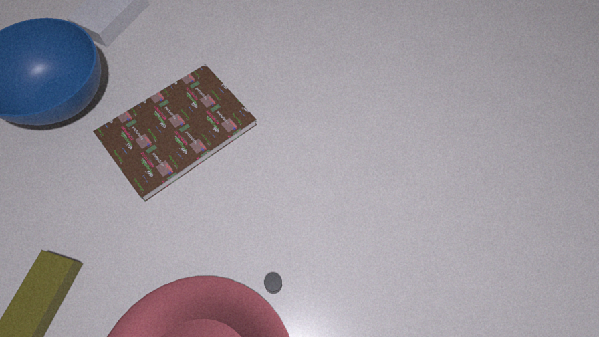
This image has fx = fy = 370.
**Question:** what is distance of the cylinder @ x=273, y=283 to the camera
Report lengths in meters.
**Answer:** 0.472 m.

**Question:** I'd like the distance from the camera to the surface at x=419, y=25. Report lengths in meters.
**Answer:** It's roughly 0.703 m from the lens.

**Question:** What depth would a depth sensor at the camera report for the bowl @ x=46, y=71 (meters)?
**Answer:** About 0.617 m from the camera.

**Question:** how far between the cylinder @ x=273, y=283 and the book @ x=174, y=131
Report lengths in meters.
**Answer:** Roughly 0.276 m in a straight line.

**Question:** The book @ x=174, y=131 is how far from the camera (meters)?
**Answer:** The depth is 0.572 m.

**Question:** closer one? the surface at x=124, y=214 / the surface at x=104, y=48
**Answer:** Should be the surface at x=124, y=214.

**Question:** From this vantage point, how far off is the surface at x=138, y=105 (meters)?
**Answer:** Roughly 0.589 m from the viewpoint.

